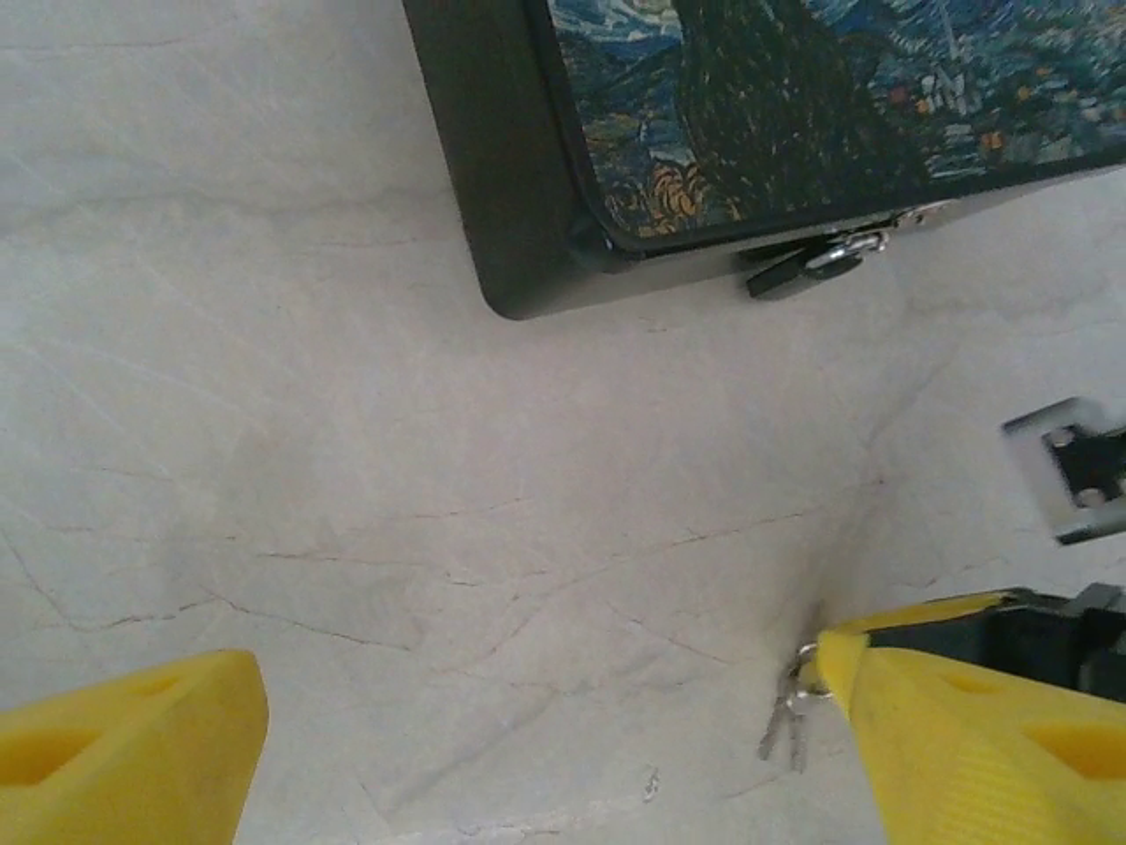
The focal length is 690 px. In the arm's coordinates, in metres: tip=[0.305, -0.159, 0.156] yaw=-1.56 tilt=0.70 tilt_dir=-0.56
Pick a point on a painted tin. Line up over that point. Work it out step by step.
Painted tin: pixel (528, 159)
Where the gripper would land: (375, 584)
Offset right in the picture ≈ 0.022 m
Offset up in the picture ≈ 0.111 m
Picture right, in the arm's axes = (cos(yaw), sin(yaw)) = (cos(-1.56), sin(-1.56)) = (0.011, -1.000)
Picture up, in the arm's axes = (-sin(yaw), cos(yaw)) = (1.000, 0.011)
Move = offset right × picture right + offset up × picture up = 0.022 × (0.011, -1.000) + 0.111 × (1.000, 0.011) = (0.111, -0.021) m
Target = tip + move = (0.305, -0.159) + (0.111, -0.021) = (0.416, -0.180) m
Distance to move = √(0.111² + (-0.021)²) = 0.113 m
Already lined up (within 0.02 m)? 0.113 ≥ 0.02, so no
